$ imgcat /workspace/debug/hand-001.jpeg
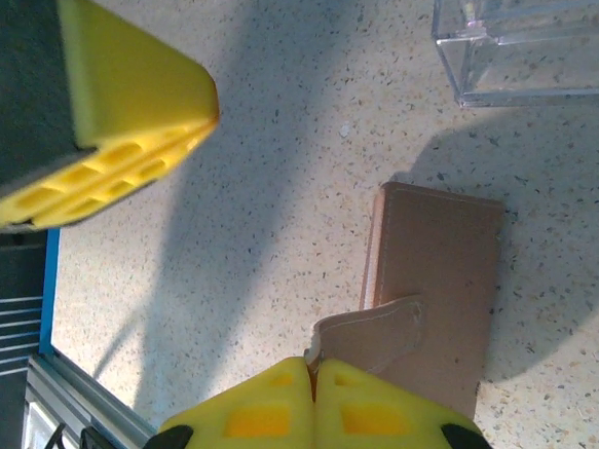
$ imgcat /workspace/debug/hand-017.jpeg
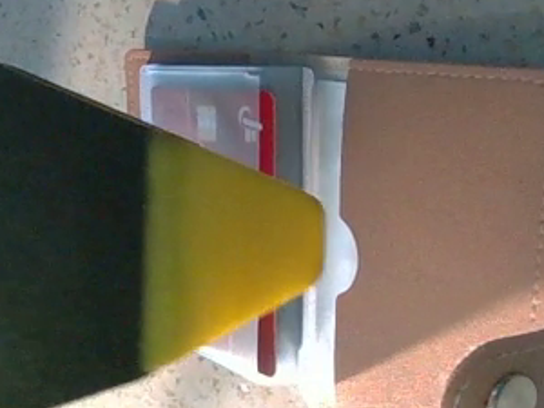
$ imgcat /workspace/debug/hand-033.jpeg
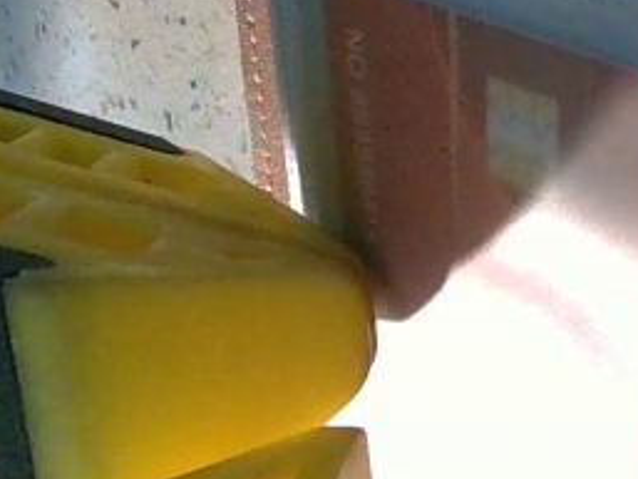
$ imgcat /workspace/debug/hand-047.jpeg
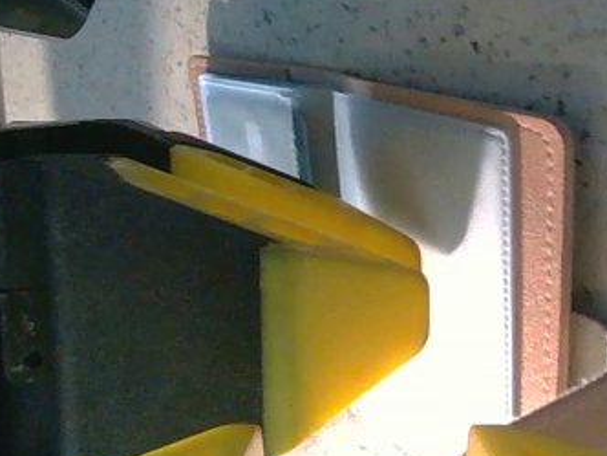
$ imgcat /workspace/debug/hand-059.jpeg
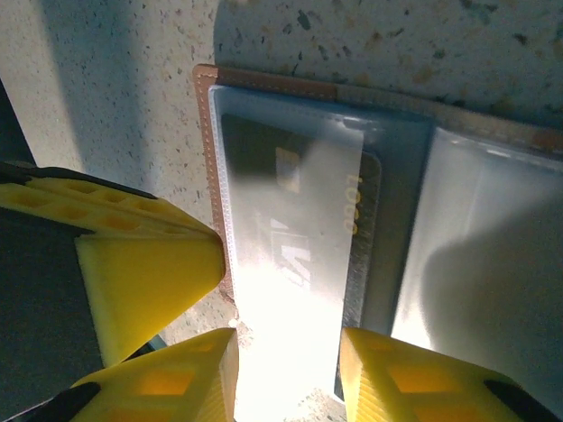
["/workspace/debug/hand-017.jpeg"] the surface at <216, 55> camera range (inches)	8.9
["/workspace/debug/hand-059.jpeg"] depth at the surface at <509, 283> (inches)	2.7
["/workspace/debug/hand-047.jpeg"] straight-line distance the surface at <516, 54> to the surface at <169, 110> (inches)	7.0
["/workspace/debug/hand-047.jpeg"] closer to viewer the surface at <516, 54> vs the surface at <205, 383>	surface at <205, 383>
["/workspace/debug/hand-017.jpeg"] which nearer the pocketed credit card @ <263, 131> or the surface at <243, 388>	pocketed credit card @ <263, 131>
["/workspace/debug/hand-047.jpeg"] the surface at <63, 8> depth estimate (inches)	5.8
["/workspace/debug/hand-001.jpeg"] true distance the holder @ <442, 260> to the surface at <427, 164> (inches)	3.3
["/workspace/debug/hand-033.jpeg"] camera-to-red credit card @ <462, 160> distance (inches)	3.8
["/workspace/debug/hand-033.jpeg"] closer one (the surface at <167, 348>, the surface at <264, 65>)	surface at <167, 348>
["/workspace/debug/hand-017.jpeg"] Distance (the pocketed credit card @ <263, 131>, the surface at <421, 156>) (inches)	1.9
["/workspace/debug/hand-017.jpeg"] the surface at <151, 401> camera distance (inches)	11.4
